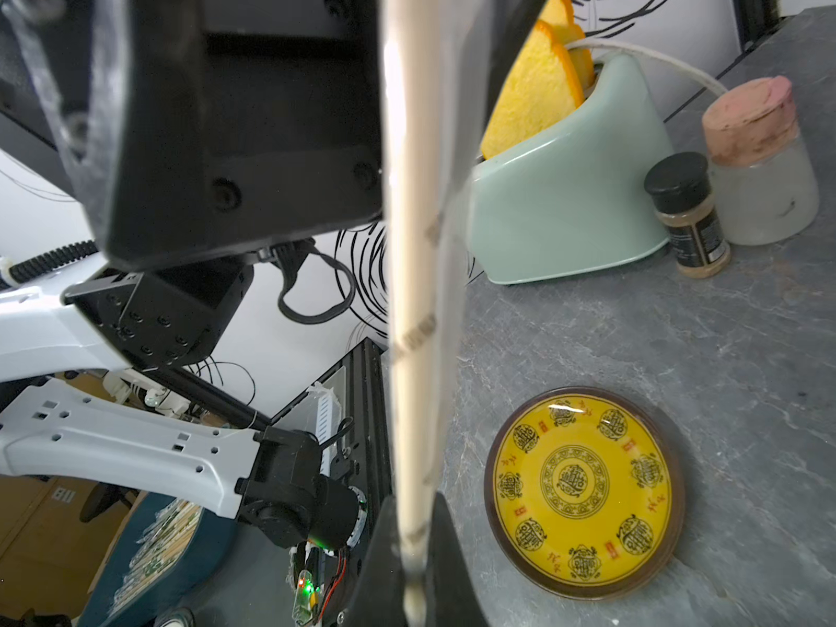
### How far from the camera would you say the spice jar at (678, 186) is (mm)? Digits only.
263

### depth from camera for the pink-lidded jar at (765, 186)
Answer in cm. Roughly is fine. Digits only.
27

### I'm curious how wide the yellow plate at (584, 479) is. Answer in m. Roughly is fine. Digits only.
0.15

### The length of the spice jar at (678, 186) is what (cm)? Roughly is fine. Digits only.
11

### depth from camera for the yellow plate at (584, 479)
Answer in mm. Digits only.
282

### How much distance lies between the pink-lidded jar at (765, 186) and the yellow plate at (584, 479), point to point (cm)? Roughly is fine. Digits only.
25

